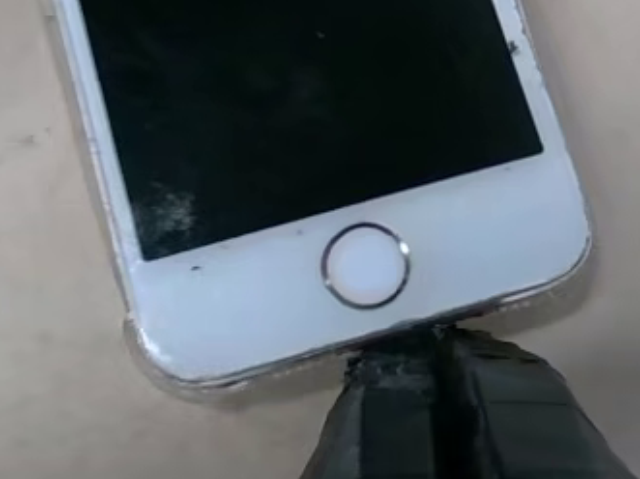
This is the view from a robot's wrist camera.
Which is closer to where the photo was taken from, the point at 314,238 or the point at 588,452?

The point at 588,452.

Depth to the home button at 366,261, please.

9.4 cm.

Guess how far the point at 515,352 is from the lens.

8.5 cm.

Distance, the point at 314,238 to the home button at 366,261?

0.7 cm.

So how far away from us is the point at 213,18 in this picture?

10.0 cm.

What's the distance from my viewpoint to the point at 637,367?

10.1 cm.

